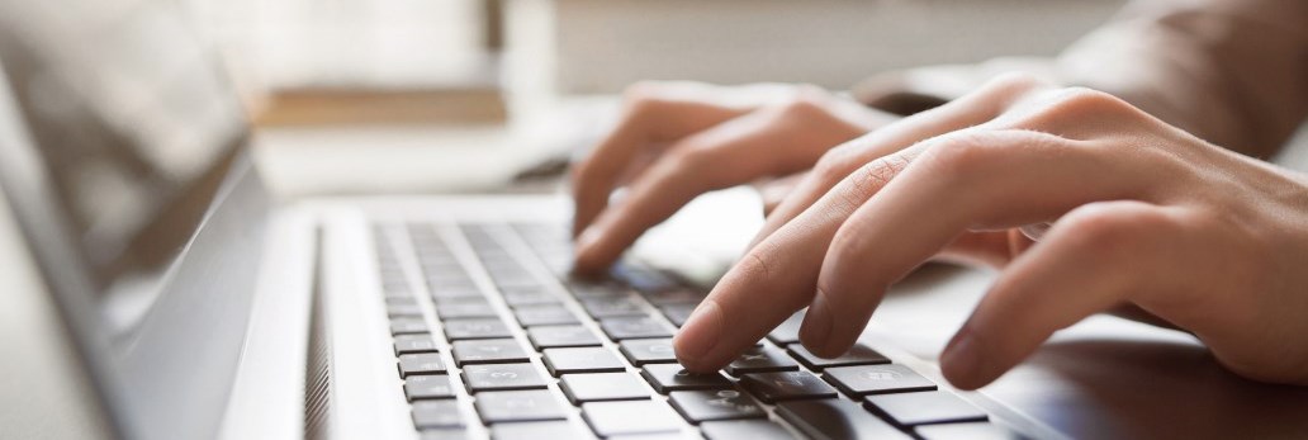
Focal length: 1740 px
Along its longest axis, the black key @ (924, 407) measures 1.5 centimeters.
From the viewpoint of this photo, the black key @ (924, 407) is 21.8 centimeters away.
